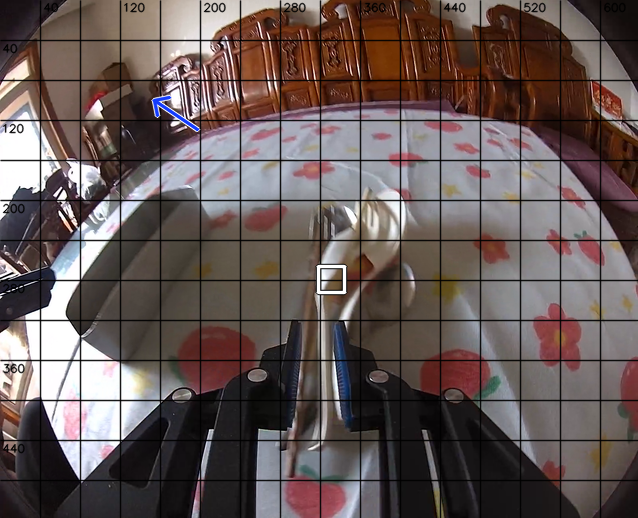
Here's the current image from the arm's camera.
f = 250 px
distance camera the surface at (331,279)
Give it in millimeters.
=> 154
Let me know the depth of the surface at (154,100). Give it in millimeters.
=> 1240
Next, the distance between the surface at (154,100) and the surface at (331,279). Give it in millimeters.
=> 2118
